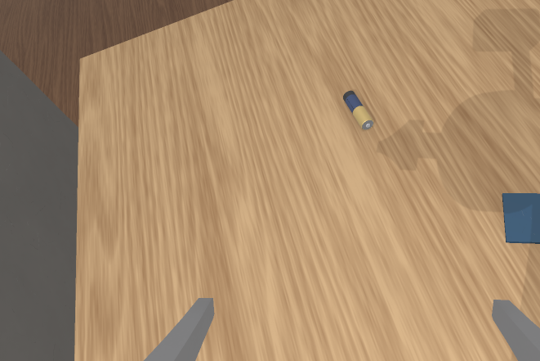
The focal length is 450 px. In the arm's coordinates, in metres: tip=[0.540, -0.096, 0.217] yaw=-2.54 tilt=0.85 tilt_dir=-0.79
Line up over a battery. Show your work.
Battery: at (358, 110)
Going straight down, the gripper lands: below the picture
Offset right in the picture: about -0.015 m
Offset up in the picture: about 0.275 m
Picture right, in the arm's axes = (cos(yaw), sin(yaw)) = (cos(-2.54), sin(-2.54)) = (-0.824, -0.566)
Picture up, in the arm's axes = (-sin(yaw), cos(yaw)) = (0.566, -0.824)
Move = offset right * picture right + offset up * picture up = -0.015 * (-0.824, -0.566) + 0.275 * (0.566, -0.824) = (0.168, -0.218) m
Target = tip + move = (0.540, -0.096) + (0.168, -0.218) = (0.708, -0.314) m
Length of the move = sqrt(0.168^2 + (-0.218)^2) = 0.275 m
Lined up already (within 0.02 m)? 0.275 >= 0.02, so no
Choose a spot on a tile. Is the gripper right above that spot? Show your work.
Tile: at (534, 218)
Going straight down, the gripper lands: below the picture
Offset right in the picture: about 0.130 m
Offset up in the picture: about 0.135 m
Picture right, in the arm's axes = (cos(yaw), sin(yaw)) = (cos(-2.54), sin(-2.54)) = (-0.824, -0.566)
Picture up, in the arm's axes = (-sin(yaw), cos(yaw)) = (0.566, -0.824)
Move = offset right * picture right + offset up * picture up = 0.130 * (-0.824, -0.566) + 0.135 * (0.566, -0.824) = (-0.031, -0.185) m
Target = tip + move = (0.540, -0.096) + (-0.031, -0.185) = (0.509, -0.281) m
Length of the move = sqrt((-0.031)^2 + (-0.185)^2) = 0.188 m
Lined up (within 0.02 m)? 0.188 >= 0.02, so no
